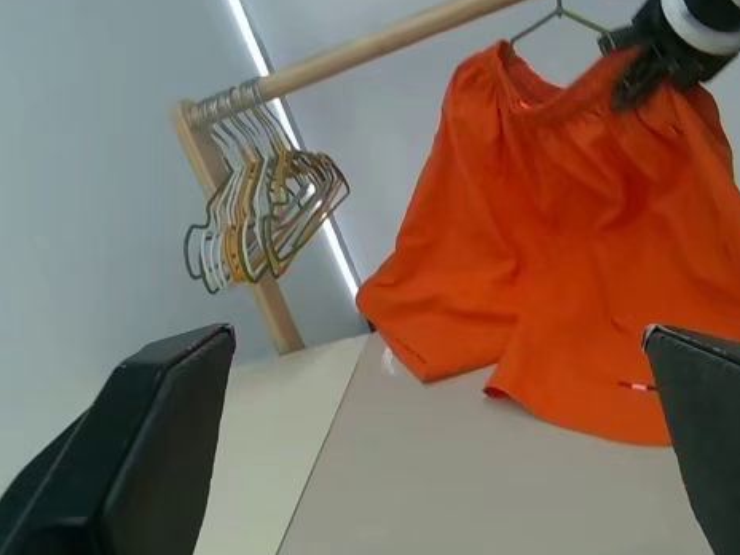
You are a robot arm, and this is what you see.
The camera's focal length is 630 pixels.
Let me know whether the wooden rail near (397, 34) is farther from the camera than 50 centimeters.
yes
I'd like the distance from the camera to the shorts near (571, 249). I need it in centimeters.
62.0 centimeters
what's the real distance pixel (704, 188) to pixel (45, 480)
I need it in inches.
21.0 inches
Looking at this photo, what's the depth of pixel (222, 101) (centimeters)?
73.7 centimeters
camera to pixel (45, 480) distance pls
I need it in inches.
2.5 inches
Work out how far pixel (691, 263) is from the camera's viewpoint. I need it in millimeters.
502 millimeters
